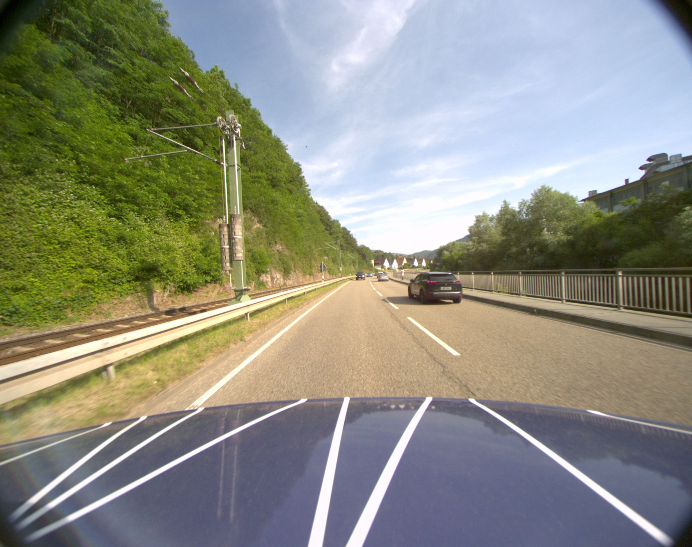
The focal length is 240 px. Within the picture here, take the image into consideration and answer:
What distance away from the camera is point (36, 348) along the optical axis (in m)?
6.22

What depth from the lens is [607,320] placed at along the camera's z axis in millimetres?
6596

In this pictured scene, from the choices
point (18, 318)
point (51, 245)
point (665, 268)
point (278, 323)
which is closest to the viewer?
point (278, 323)

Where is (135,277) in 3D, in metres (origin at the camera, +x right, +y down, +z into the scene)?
(-10.68, 0.04, 12.24)

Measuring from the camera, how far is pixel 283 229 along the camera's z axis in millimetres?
37451

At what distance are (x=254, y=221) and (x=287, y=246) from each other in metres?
7.12

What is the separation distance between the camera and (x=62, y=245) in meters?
10.9

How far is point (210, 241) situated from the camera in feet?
57.5

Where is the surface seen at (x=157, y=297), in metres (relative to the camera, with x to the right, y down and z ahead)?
(-10.39, 1.17, 13.28)

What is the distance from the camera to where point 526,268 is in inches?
1390

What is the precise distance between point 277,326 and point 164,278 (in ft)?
33.0

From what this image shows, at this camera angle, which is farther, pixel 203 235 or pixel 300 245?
pixel 300 245

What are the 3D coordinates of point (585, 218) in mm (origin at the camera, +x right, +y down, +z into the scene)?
(31928, -7738, 32538)

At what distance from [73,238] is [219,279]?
7.91 m

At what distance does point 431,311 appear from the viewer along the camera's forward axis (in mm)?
10005

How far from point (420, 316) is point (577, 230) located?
39038 millimetres

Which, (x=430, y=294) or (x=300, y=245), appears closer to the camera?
(x=430, y=294)

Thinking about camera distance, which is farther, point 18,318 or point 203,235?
point 203,235

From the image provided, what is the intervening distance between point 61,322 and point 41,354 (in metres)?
5.22

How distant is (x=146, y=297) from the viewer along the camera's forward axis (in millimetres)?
12559

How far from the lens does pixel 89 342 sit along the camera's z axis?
6.90m

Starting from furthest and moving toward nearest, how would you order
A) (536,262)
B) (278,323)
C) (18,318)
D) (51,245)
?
(536,262) > (51,245) > (18,318) > (278,323)

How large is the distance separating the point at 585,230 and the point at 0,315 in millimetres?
44366
